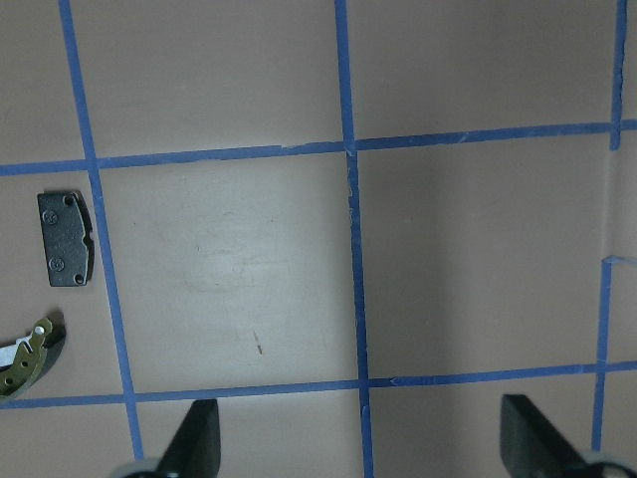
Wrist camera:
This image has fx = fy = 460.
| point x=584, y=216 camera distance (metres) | 0.436 |
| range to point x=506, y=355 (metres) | 0.465 |
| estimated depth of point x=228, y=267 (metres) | 0.448 |
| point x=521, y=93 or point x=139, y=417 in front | point x=521, y=93 |
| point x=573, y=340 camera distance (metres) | 0.461 |
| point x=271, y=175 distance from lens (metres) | 0.431 |
